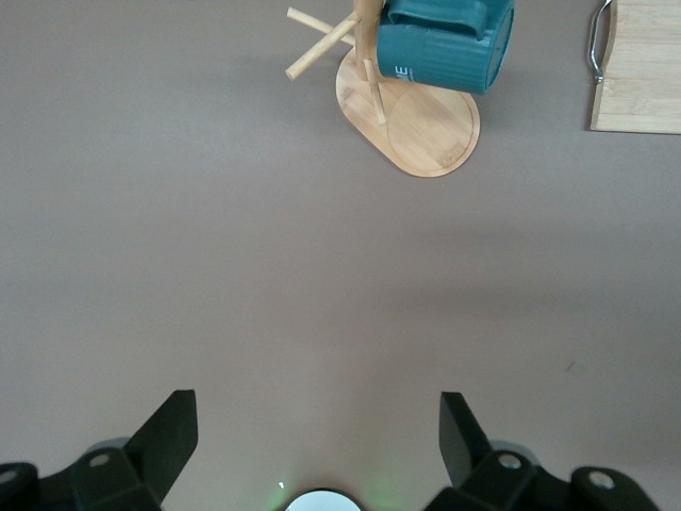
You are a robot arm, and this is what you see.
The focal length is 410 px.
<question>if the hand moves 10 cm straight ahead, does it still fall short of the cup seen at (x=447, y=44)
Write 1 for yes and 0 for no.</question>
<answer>1</answer>
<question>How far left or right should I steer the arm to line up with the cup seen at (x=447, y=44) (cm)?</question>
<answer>right: 9.3 cm</answer>
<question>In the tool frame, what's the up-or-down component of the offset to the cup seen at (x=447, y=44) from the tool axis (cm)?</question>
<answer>up: 21.9 cm</answer>
